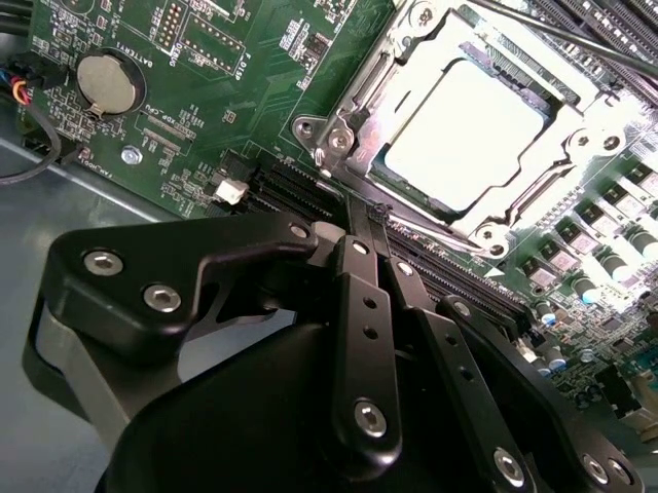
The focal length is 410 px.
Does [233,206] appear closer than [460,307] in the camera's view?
No

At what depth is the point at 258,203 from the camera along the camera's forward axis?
16.2cm

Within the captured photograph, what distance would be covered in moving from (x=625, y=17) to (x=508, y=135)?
0.045 m

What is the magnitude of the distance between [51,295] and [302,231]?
61 mm

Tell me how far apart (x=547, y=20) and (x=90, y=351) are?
0.149 m

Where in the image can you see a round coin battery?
(106,84)

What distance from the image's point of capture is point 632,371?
0.670ft

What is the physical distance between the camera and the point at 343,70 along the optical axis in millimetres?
137

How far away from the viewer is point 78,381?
0.070 meters

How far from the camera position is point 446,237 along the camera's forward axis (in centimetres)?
16.7

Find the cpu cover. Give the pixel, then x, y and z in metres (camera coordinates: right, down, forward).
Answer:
(382, 98), at (0.018, -0.048, 0.134)

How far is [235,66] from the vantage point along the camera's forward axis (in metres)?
0.138

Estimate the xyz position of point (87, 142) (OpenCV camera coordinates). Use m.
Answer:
(-0.094, -0.040, 0.157)

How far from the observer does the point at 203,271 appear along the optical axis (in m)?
0.082

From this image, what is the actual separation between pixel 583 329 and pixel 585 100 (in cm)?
11.3

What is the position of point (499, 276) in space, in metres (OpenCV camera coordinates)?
(0.076, 0.014, 0.180)

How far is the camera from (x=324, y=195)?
0.161m

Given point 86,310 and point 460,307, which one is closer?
point 86,310

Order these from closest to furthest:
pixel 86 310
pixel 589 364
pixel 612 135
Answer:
pixel 86 310 < pixel 612 135 < pixel 589 364
